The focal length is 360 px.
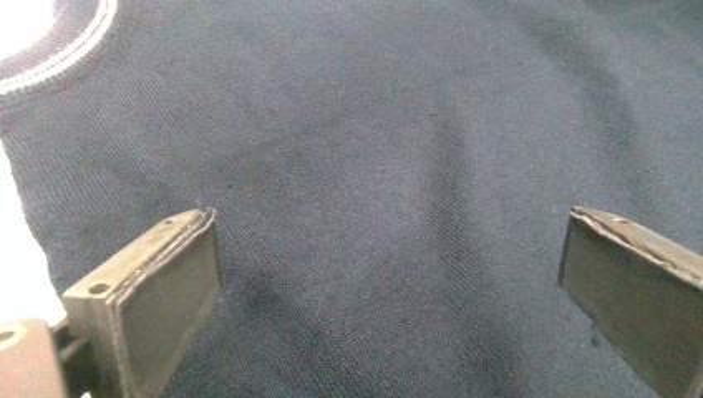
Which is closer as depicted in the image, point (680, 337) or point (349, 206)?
point (680, 337)

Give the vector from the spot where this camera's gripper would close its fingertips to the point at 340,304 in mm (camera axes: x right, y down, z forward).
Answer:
(-13, 29, 10)

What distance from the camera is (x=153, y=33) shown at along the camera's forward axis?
0.190m

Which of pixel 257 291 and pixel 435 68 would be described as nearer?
pixel 257 291

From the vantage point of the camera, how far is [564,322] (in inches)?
5.09

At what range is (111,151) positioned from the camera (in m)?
0.147

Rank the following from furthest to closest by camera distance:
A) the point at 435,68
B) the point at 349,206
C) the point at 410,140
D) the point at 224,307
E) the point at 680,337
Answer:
the point at 435,68, the point at 410,140, the point at 349,206, the point at 224,307, the point at 680,337

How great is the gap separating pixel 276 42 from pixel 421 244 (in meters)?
0.138

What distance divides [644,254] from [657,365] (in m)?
0.020

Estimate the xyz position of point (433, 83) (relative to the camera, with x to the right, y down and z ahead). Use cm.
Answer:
(4.4, -6.3, 19.5)

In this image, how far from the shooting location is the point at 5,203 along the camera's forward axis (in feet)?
0.424

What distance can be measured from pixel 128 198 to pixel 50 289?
0.038m

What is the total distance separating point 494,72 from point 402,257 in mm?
136

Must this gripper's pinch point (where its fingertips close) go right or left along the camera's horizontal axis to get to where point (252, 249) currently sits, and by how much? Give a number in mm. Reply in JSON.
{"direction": "left", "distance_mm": 46}

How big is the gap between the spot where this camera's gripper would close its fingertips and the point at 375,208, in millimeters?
34

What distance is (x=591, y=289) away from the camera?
0.082m

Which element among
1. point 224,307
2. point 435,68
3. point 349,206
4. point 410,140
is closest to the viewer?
point 224,307

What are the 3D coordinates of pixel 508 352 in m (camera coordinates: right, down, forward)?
(0.053, 0.052, 0.121)

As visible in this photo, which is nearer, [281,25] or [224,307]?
[224,307]

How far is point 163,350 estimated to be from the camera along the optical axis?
0.227 feet

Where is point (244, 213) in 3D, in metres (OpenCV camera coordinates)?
(-0.041, 0.005, 0.139)

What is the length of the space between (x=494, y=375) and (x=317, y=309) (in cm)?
6.2

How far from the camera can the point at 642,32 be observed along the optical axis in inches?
9.99

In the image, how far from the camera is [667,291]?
64 millimetres

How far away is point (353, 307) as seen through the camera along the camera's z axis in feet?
0.405

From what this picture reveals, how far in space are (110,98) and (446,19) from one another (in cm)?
19.9

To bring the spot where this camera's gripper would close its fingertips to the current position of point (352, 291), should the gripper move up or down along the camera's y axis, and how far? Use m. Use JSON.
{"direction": "down", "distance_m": 0.025}
